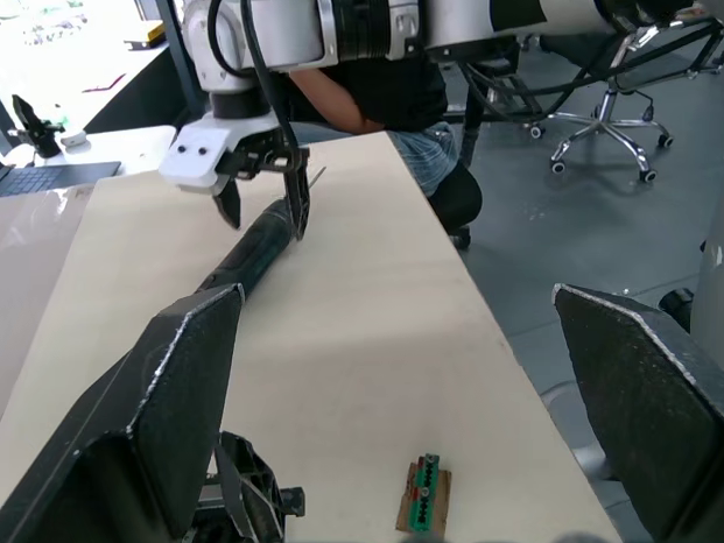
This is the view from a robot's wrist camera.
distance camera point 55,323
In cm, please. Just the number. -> 41.5
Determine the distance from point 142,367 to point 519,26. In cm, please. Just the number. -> 33.1
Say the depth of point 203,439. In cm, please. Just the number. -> 7.8
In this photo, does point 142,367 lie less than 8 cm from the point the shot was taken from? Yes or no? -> Yes
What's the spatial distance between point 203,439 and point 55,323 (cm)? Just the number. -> 42.1
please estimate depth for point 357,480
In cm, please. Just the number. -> 28.8
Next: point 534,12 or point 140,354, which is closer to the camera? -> point 140,354
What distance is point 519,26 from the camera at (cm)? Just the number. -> 30.7
